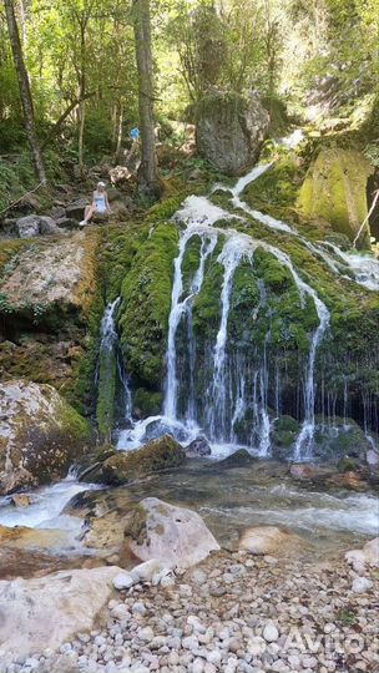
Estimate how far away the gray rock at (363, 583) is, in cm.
380.9
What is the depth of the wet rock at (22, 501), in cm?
599.0
